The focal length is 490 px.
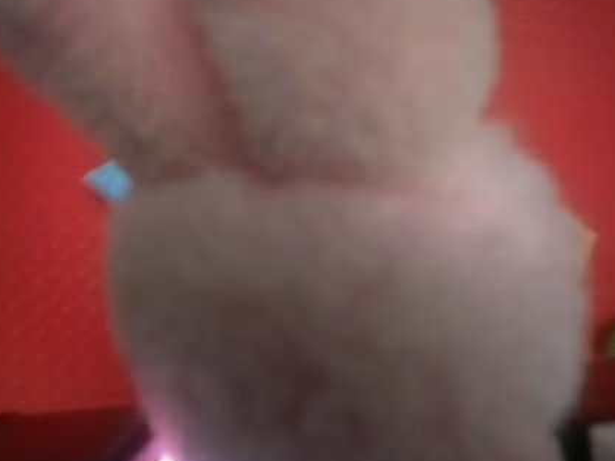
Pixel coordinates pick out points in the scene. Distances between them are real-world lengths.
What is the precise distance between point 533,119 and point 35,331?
0.780ft

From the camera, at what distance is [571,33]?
0.217m

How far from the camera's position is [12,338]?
0.201 m

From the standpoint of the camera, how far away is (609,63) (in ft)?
0.722

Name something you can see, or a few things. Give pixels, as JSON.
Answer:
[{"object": "pink bunny", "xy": [339, 291]}]

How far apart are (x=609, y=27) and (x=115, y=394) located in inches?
11.05

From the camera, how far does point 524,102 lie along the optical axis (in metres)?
0.217

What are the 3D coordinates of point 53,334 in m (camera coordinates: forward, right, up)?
(0.203, -0.108, -0.043)

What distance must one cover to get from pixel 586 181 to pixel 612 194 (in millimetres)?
17

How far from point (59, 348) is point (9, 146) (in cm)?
8.6

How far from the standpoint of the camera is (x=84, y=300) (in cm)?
20.3

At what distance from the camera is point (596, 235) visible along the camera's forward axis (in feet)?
0.741

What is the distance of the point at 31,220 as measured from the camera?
0.200 meters

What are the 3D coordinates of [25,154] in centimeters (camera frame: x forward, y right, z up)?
(19.8, -11.4, 3.1)

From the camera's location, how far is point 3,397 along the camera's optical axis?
0.663 feet
